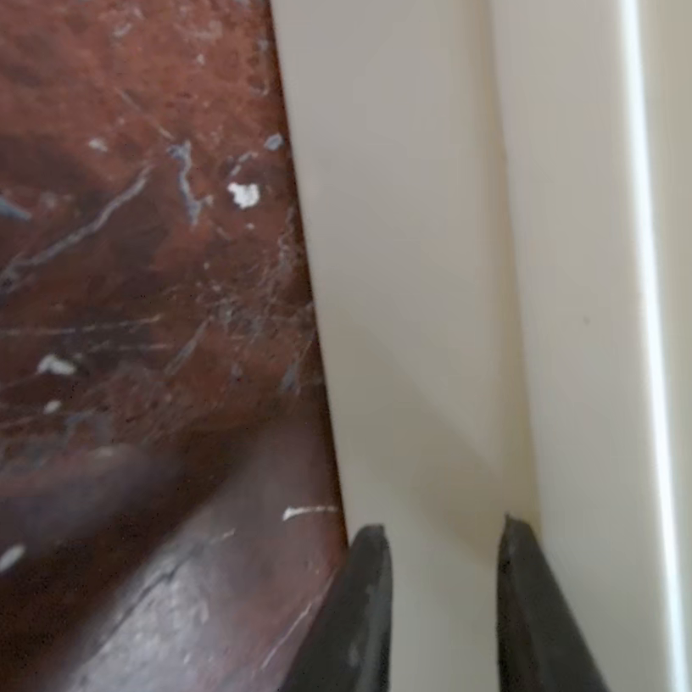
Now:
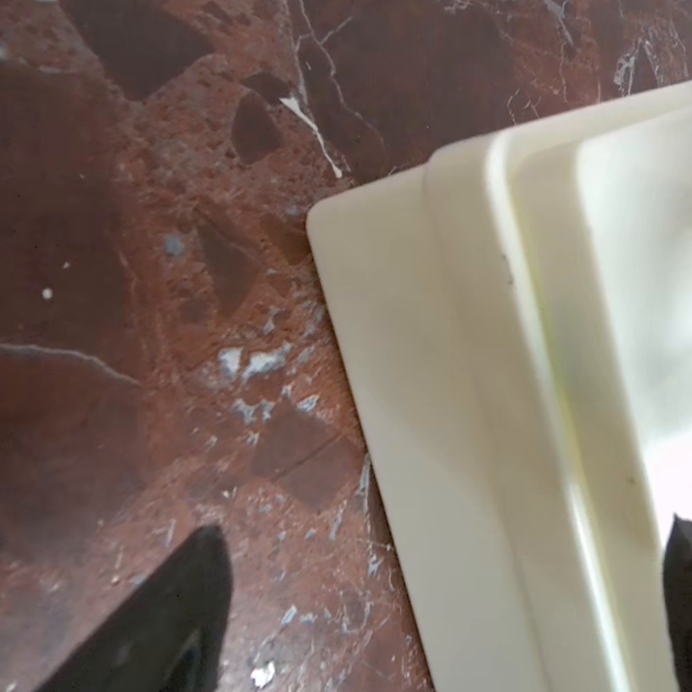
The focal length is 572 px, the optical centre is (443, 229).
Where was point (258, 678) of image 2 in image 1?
[238, 194]
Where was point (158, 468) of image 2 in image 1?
out of view
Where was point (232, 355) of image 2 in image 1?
out of view
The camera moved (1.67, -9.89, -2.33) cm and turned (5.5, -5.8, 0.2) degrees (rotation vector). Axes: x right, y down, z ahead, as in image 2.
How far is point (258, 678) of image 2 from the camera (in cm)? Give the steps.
Same point in image 1: (238, 194)
Lens distortion: small, but non-square pixels can throw off triangulation
Estimated depth ≈ 14.1 cm
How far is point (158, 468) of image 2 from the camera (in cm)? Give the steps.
Same point in image 1: out of view, so can't triangulate
Estimated depth ≈ 13.0 cm
